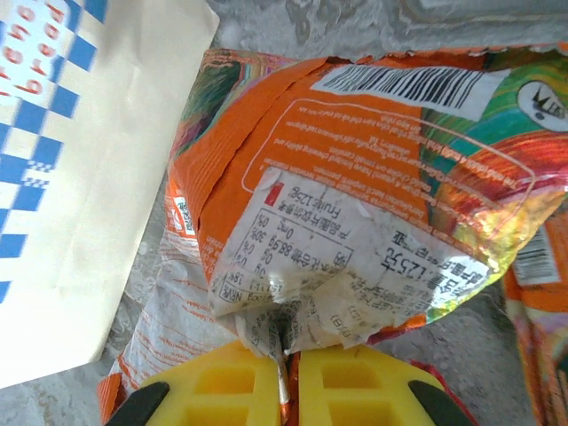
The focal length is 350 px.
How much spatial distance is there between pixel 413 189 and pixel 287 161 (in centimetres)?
2.5

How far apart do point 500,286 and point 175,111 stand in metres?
0.23

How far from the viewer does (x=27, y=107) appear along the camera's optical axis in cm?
14.7

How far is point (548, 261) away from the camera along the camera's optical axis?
0.15 metres

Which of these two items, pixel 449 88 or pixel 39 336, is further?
pixel 39 336

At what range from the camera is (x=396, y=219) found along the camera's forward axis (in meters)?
0.06

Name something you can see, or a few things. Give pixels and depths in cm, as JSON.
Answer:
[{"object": "orange-white snack", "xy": [355, 196], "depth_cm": 6.5}]

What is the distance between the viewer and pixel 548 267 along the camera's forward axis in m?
0.15

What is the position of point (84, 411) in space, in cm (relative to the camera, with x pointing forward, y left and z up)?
(26.4, 15.4, -15.3)

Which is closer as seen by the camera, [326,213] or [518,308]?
[326,213]

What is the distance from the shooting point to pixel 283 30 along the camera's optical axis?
0.24 meters

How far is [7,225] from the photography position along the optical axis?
0.16 metres

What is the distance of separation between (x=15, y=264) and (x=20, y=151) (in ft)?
0.19

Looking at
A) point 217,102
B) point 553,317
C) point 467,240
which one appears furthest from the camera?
point 553,317

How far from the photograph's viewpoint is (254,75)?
9.6cm

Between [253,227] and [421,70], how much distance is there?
49mm

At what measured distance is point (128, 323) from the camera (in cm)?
25.9

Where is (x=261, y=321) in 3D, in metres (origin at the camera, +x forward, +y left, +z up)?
(0.075, 0.005, -0.023)
